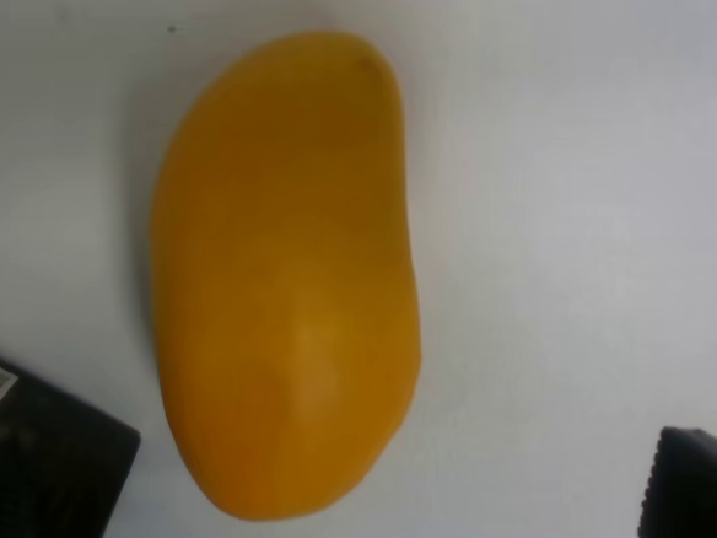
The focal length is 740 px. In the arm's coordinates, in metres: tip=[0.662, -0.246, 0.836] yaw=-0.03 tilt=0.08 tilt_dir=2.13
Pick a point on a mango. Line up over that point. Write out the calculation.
Mango: pixel (289, 283)
Spot straight below the gripper: (351, 369)
Gap right in the image ≈ -0.014 m
Gap up in the image ≈ 0.021 m
Image right, in the arm's axes = (cos(yaw), sin(yaw)) = (cos(-0.03), sin(-0.03)) = (1.000, -0.030)
Image up, in the arm's axes = (-sin(yaw), cos(yaw)) = (0.030, 1.000)
Move = gap right * image right + gap up * image up = -0.014 * (1.000, -0.030) + 0.021 * (0.030, 1.000) = (-0.013, 0.021) m
Target = tip + move = (0.662, -0.246) + (-0.013, 0.021) = (0.649, -0.225) m
Length of the move = sqrt((-0.013)^2 + 0.021^2) = 0.025 m
Lined up already (within 0.02 m)? 0.025 >= 0.02, so no
